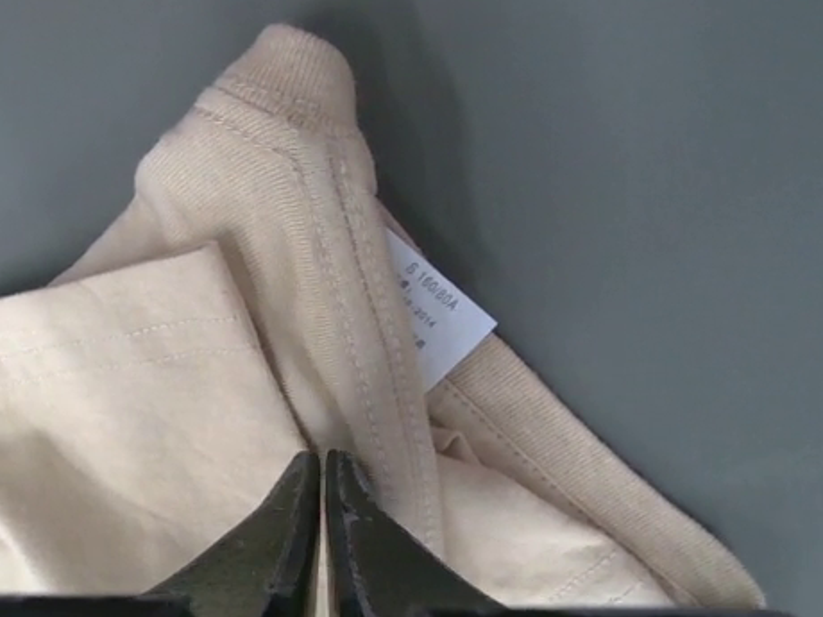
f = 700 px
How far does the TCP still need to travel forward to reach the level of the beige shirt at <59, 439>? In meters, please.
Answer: 0.016m
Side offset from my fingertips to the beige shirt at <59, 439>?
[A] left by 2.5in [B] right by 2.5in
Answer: A
